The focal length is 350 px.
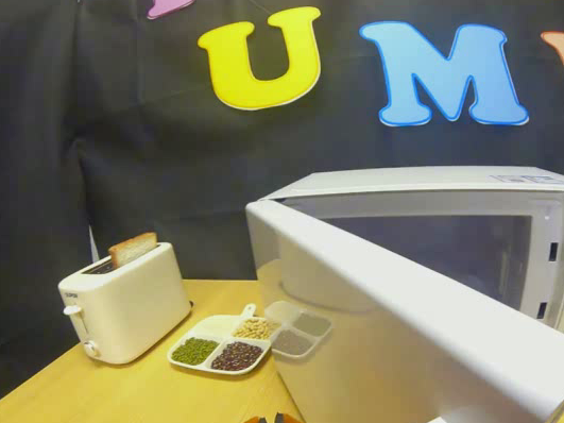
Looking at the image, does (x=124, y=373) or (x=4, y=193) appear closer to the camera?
(x=124, y=373)

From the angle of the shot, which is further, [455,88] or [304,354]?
[455,88]

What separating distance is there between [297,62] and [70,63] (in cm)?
67.6

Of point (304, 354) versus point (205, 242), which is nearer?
point (304, 354)

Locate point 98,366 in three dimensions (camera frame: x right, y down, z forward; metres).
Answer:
(-0.308, 0.277, 0.462)

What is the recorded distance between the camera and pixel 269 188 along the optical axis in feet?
2.653

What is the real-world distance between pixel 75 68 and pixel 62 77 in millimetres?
57

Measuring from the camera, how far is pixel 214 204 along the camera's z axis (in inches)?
32.96

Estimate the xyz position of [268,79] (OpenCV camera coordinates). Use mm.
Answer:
(-30, -364, 774)

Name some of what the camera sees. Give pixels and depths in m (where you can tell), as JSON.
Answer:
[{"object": "white toaster", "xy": [124, 301], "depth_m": 0.470}, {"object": "white microwave", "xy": [519, 237]}]

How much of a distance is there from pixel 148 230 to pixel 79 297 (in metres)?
0.467

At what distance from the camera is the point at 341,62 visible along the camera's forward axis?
72.3 centimetres

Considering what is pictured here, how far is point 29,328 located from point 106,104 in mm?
712

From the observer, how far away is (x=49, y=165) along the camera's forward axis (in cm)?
78.3

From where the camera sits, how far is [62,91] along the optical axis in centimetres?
81.1

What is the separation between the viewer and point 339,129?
754 mm

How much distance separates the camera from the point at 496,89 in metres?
0.627

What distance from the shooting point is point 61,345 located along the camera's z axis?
729mm
